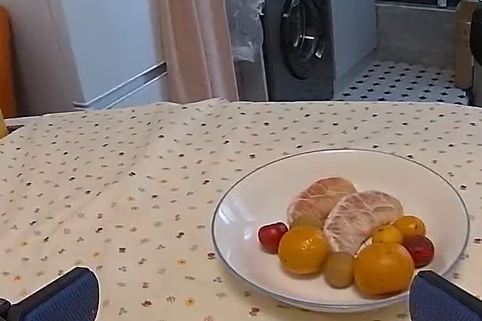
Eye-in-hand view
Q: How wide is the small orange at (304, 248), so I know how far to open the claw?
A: 0.039 m
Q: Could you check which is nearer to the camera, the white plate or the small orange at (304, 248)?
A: the small orange
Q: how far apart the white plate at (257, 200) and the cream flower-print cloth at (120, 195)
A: 0.159 m
